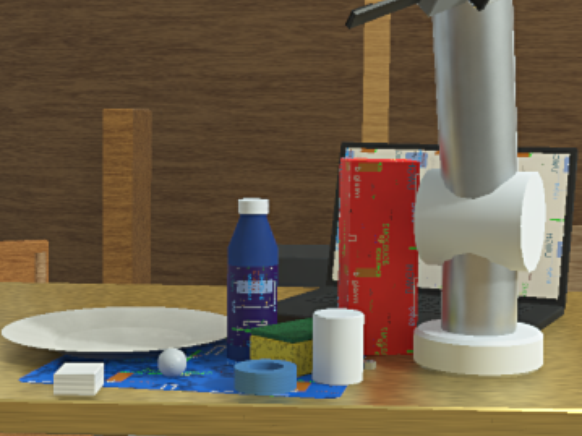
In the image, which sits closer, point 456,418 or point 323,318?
point 456,418

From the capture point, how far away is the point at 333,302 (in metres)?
1.330

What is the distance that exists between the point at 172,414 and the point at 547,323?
1.709ft

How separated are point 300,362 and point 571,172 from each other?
20.58 inches

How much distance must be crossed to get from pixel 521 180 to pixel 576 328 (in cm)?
31.8

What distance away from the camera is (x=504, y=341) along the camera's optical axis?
99.1 centimetres

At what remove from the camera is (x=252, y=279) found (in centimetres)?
104.5

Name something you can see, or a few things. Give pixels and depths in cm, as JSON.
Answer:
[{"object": "plate", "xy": [117, 331], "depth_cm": 118.1}, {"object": "box", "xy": [380, 250], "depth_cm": 107.4}, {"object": "cylinder", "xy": [338, 347], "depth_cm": 95.5}]

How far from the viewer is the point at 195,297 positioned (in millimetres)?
1437

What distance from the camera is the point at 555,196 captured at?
4.391 feet

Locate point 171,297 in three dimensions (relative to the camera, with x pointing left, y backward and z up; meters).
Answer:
(0.159, -1.436, -0.106)

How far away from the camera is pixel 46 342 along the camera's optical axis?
43.51 inches

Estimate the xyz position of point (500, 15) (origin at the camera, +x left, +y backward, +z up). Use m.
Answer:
(-0.188, -0.951, 0.182)

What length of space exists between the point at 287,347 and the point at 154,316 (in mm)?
285

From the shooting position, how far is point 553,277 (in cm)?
132.5

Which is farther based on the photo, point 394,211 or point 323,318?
point 394,211

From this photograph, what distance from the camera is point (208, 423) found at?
0.905 m

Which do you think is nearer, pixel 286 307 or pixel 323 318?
pixel 323 318
